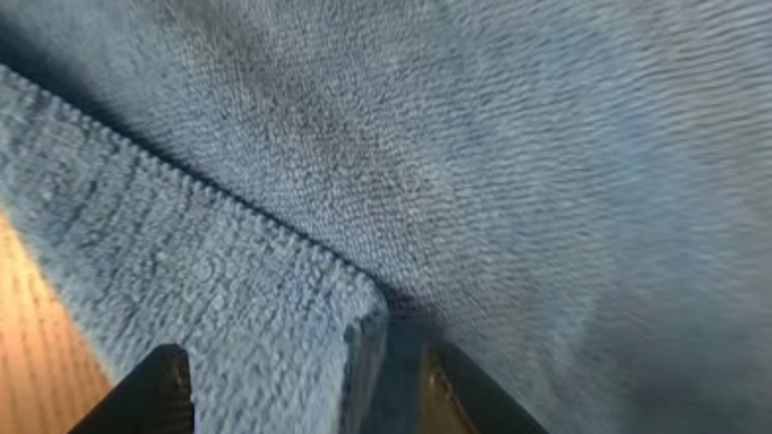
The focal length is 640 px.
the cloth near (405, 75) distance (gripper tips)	82 millimeters.
